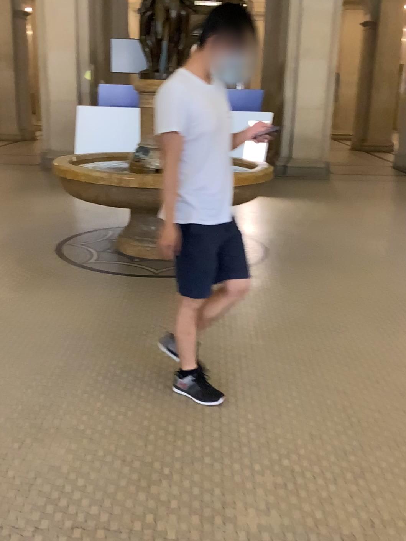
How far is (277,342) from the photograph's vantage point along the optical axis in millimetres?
3632

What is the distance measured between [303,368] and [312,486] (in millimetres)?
1043

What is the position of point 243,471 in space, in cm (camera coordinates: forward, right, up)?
(239, 16, -79)

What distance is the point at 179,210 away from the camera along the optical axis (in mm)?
2611

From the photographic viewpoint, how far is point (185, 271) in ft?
8.81

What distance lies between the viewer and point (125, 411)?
9.25ft

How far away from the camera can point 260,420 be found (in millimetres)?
2769

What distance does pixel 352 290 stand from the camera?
454 centimetres

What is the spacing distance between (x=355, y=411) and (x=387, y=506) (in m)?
0.69

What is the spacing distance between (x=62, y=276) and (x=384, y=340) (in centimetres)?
242

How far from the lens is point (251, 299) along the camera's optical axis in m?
4.30

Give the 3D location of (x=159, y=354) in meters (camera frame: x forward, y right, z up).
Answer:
(3.45, -0.24, -0.47)

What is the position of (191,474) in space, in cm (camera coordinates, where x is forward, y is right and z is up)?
(236, -4, -79)

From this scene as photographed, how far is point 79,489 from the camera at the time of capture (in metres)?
2.26

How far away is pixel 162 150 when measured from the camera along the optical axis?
243cm

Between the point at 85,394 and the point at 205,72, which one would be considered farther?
the point at 85,394

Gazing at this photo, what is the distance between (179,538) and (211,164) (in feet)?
4.80

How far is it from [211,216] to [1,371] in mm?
1417

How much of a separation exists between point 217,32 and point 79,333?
1.98 m
